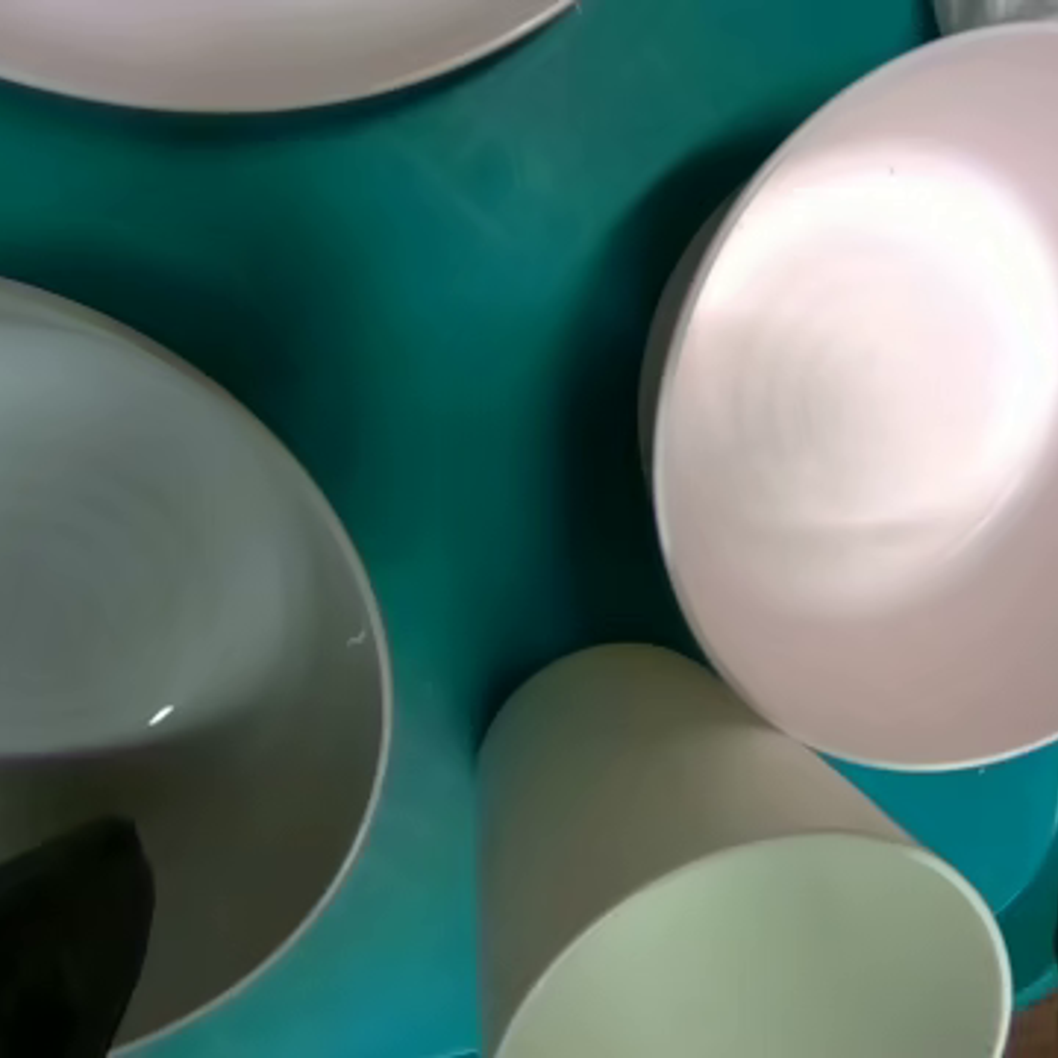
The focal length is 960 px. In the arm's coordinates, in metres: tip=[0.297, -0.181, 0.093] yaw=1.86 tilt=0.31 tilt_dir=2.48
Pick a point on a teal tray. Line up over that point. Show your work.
Teal tray: at (392, 254)
Going straight down, the gripper lands at: (478, 572)
Gap right in the picture ~ -0.013 m
Gap up in the picture ~ 0.059 m
Picture right, in the arm's axes = (cos(yaw), sin(yaw)) = (cos(1.86), sin(1.86)) = (-0.285, 0.958)
Picture up, in the arm's axes = (-sin(yaw), cos(yaw)) = (-0.958, -0.285)
Move = gap right * picture right + gap up * picture up = -0.013 * (-0.285, 0.958) + 0.059 * (-0.958, -0.285) = (-0.053, -0.029) m
Target = tip + move = (0.297, -0.181) + (-0.053, -0.029) = (0.244, -0.210) m
Distance to move = sqrt((-0.053)**2 + (-0.029)**2) = 0.060 m
Lined up to begin with (within 0.02 m)? 0.060 >= 0.02, so no
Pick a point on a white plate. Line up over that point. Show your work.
White plate: at (230, 57)
Going straight down, the gripper lands at: (478, 572)
Gap right in the picture ~ -0.036 m
Gap up in the picture ~ 0.087 m
Picture right, in the arm's axes = (cos(yaw), sin(yaw)) = (cos(1.86), sin(1.86)) = (-0.285, 0.958)
Picture up, in the arm's axes = (-sin(yaw), cos(yaw)) = (-0.958, -0.285)
Move = gap right * picture right + gap up * picture up = -0.036 * (-0.285, 0.958) + 0.087 * (-0.958, -0.285) = (-0.073, -0.059) m
Target = tip + move = (0.297, -0.181) + (-0.073, -0.059) = (0.224, -0.240) m
Distance to move = sqrt((-0.073)**2 + (-0.059)**2) = 0.094 m
Lined up to begin with (within 0.02 m)? 0.094 >= 0.02, so no
